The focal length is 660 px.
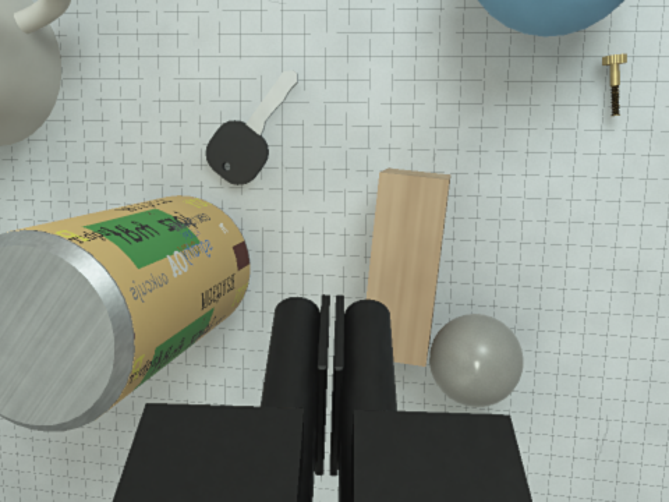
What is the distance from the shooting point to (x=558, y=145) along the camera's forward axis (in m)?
0.282

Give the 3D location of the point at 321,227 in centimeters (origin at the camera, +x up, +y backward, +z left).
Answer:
(1.1, -30.9, 0.6)

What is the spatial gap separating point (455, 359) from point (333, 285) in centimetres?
7.1

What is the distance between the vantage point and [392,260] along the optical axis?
0.272 metres

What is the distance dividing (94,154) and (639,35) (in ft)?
0.824

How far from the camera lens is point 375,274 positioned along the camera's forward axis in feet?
0.901

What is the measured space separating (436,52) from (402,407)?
0.539ft

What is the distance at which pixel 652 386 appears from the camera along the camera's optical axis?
0.292 metres

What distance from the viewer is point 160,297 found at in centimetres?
22.4

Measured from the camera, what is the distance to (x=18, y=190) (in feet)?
1.102

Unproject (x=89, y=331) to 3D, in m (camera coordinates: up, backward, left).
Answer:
(-0.024, -0.203, 0.074)

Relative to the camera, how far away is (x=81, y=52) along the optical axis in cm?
31.7

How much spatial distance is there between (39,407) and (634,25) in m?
0.264

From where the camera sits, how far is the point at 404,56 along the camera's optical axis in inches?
11.35

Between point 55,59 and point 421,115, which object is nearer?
point 421,115

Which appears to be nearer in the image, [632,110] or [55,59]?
[632,110]
